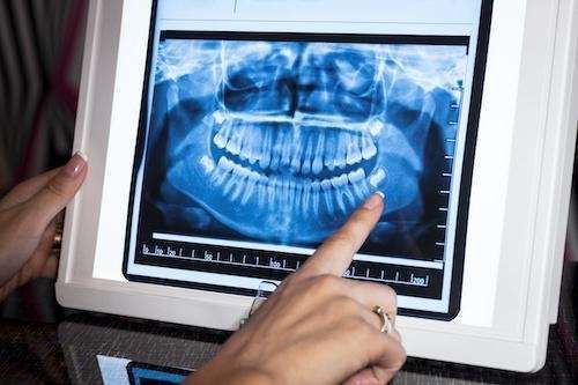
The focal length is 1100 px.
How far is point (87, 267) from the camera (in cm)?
71.2
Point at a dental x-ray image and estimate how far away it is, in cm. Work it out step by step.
Position in the image: (302, 139)
Edges: (147, 141), (454, 139)
Apparent size = sqrt((454 - 147)^2 + (141 - 139)^2) = 307 px
Real size: about 18.5 cm
Distance from the camera = focal length * real size / apparent size = 1100 * 18.5 / 307 = 66.3 cm
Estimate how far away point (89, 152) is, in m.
0.72
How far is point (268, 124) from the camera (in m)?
0.67
